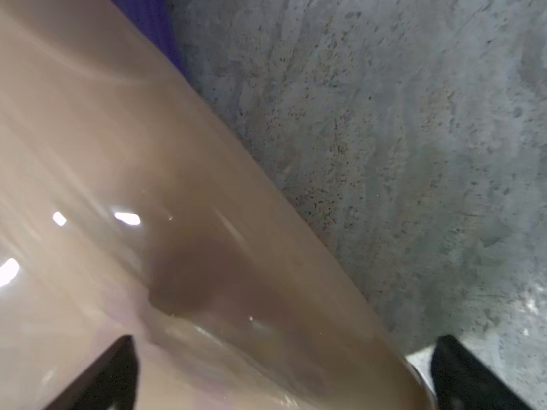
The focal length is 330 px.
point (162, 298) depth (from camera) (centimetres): 10
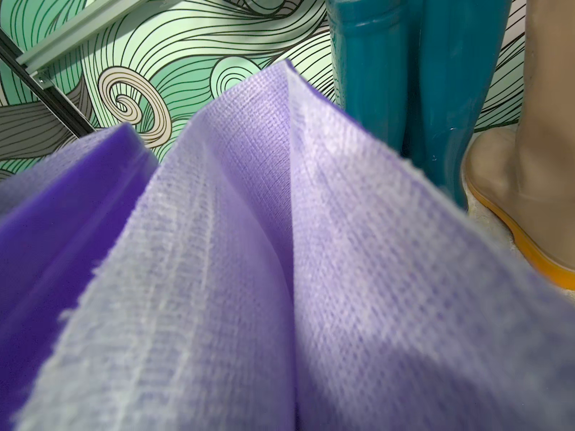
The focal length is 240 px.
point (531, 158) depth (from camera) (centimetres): 20
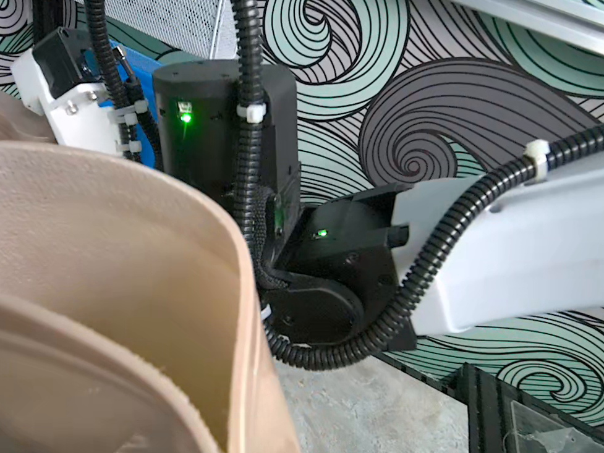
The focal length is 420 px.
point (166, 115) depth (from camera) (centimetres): 18
